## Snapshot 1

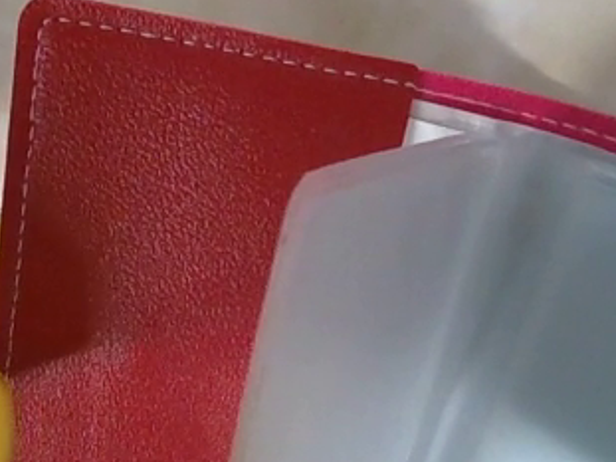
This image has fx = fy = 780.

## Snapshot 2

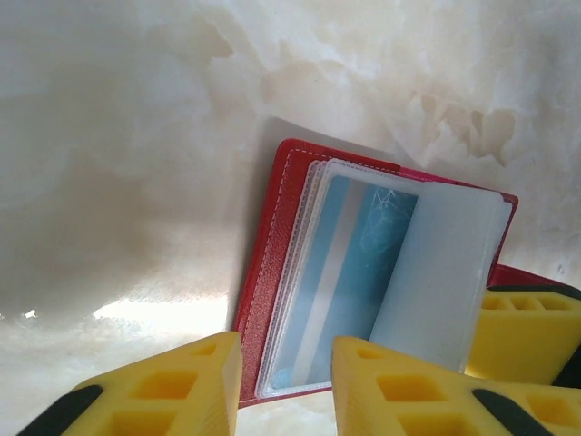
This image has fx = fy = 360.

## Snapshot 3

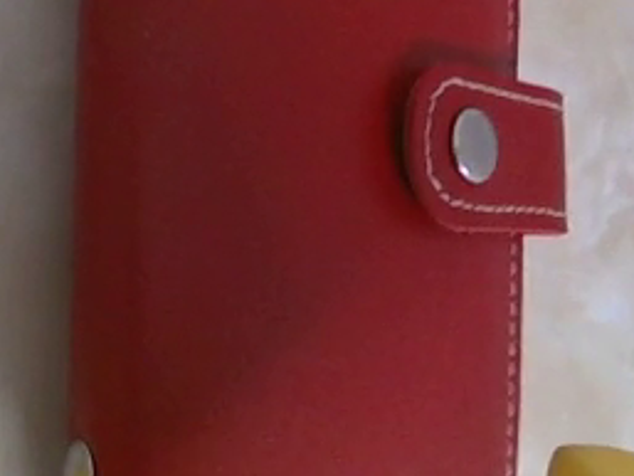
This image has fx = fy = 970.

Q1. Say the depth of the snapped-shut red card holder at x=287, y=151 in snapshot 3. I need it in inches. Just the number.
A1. 4.4

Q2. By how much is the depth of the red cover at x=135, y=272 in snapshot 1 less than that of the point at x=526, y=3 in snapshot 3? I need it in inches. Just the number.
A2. 2.1

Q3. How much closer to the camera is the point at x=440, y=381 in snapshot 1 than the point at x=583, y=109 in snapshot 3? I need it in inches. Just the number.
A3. 2.4

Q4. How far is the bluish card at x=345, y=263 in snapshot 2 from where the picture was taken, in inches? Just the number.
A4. 5.5

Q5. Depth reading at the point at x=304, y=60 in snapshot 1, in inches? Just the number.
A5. 4.5

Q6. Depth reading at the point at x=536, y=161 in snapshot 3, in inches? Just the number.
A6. 5.6

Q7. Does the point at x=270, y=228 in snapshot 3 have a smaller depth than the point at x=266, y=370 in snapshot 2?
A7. Yes.

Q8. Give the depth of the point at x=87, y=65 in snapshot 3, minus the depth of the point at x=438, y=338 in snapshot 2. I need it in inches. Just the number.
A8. -1.3

